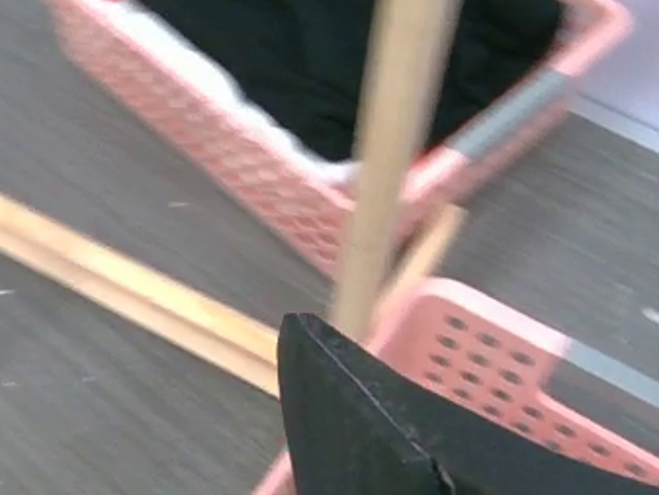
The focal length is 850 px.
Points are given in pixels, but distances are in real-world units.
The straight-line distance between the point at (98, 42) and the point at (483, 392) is 12 in.
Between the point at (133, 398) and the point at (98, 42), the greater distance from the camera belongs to the point at (98, 42).
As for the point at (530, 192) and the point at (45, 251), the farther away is the point at (530, 192).
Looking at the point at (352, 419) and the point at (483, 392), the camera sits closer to the point at (352, 419).
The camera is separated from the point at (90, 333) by 18 in.
